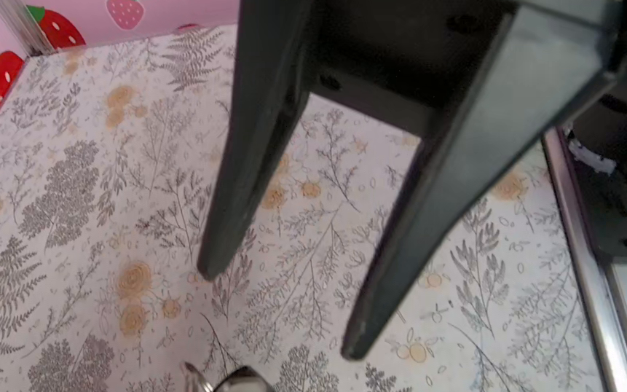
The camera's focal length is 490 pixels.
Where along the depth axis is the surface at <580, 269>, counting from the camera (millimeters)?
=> Approximately 429 millimeters
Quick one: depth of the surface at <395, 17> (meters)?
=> Approximately 0.129 meters
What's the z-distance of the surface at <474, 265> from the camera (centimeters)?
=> Approximately 44.1 centimeters
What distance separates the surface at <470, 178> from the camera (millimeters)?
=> Approximately 115 millimeters
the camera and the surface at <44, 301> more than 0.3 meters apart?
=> Yep
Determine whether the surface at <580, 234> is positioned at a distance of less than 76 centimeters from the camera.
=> Yep
